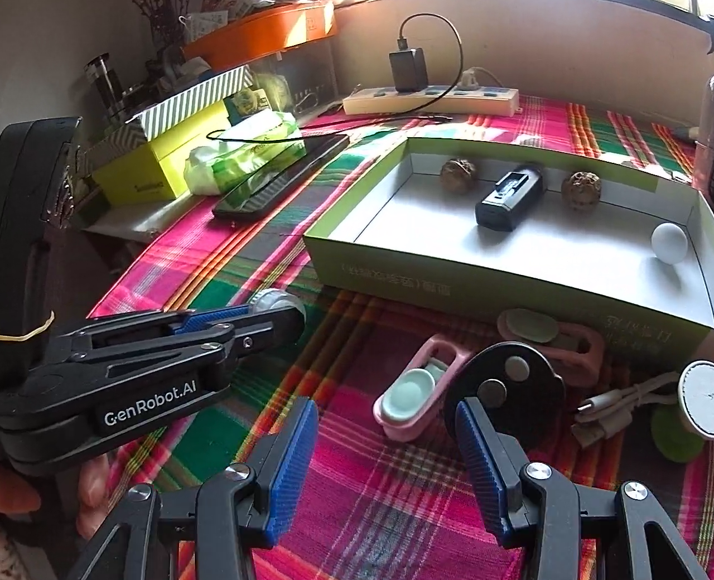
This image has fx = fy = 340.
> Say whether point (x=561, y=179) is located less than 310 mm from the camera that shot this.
Yes.
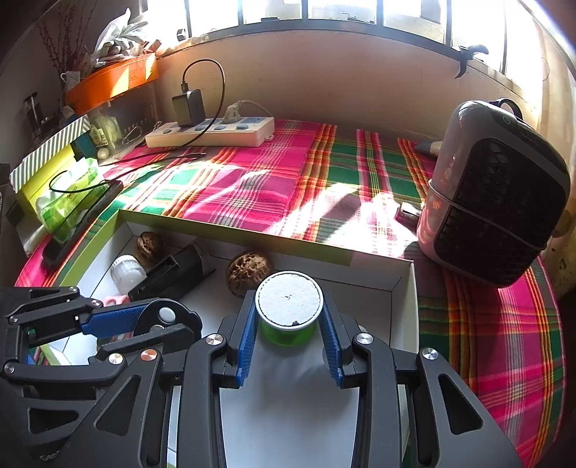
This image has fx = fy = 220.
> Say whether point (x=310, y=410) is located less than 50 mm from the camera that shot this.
No.
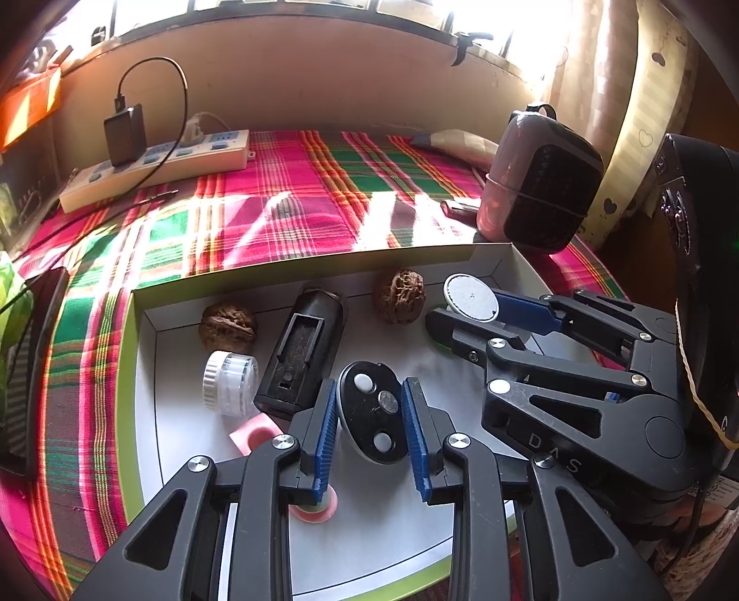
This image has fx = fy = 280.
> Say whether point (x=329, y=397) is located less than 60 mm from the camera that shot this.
No.
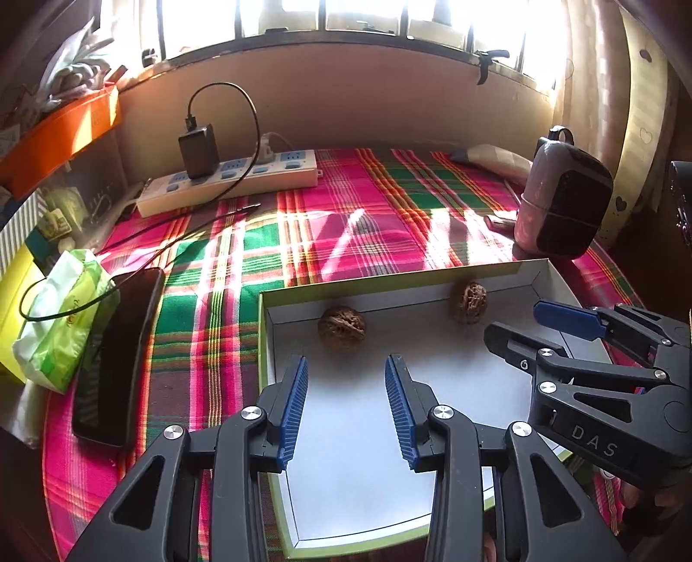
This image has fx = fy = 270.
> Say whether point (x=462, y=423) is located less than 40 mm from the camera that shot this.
No.
